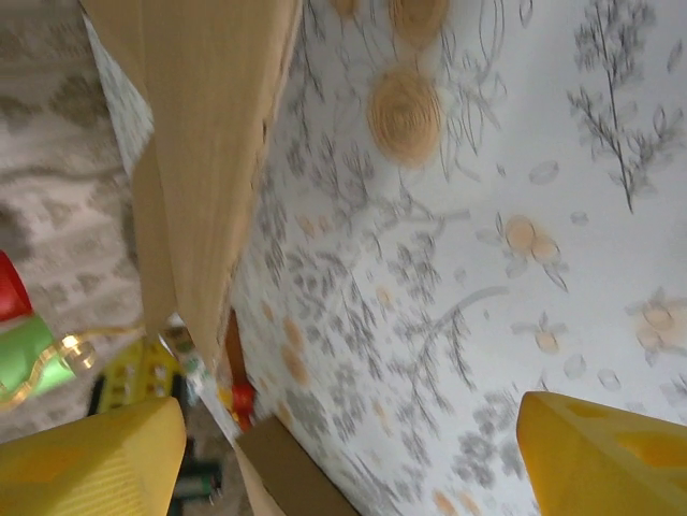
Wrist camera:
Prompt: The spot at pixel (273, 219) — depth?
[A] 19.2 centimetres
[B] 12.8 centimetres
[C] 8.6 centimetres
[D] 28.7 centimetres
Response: [D]

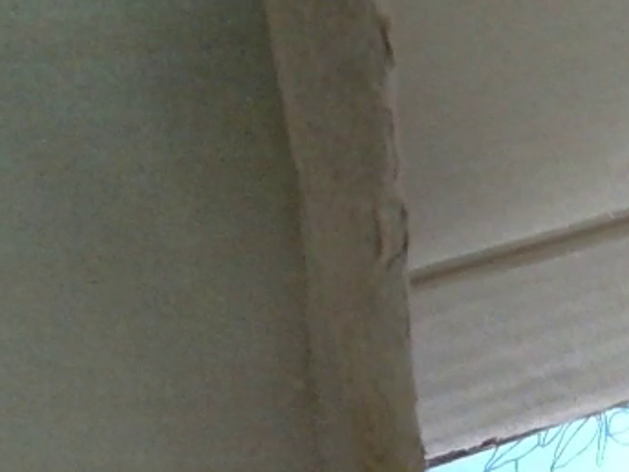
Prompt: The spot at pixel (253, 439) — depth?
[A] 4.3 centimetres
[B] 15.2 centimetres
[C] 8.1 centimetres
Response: [B]

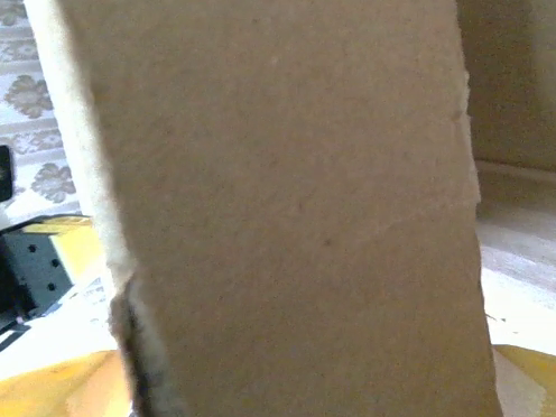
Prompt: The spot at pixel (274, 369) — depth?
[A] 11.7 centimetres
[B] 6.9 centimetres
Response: [B]

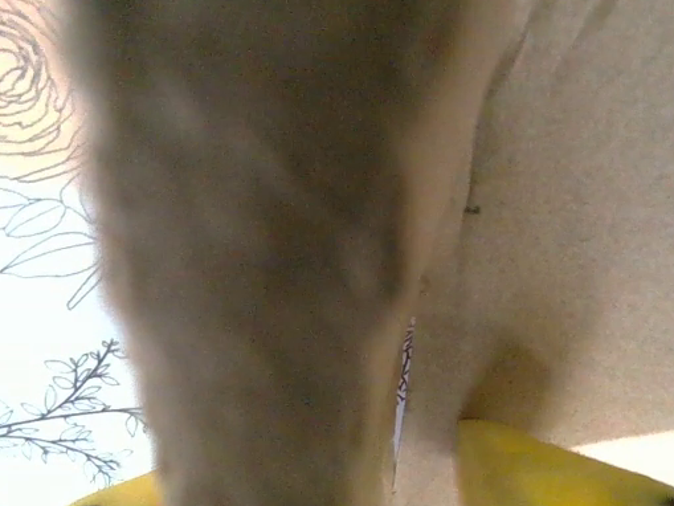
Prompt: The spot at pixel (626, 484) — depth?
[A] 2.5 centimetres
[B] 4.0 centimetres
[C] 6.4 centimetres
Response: [C]

